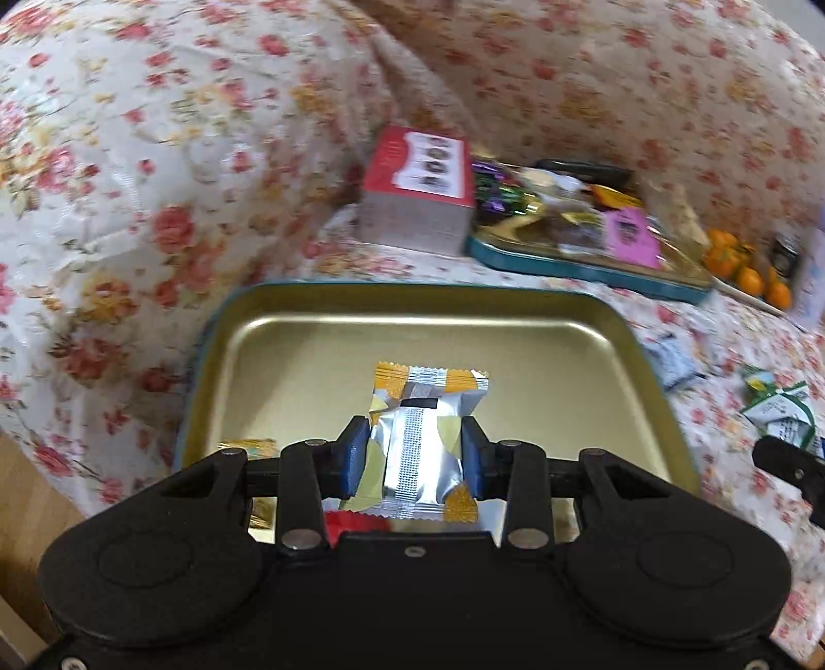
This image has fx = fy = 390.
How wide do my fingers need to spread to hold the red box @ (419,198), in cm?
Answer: I'd say 9.7 centimetres.
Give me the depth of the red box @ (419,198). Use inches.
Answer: Roughly 12.4 inches from the viewpoint.
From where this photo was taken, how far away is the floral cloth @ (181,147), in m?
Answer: The floral cloth @ (181,147) sits about 0.163 metres away.
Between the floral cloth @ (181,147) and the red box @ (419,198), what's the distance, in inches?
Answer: Roughly 7.9 inches.
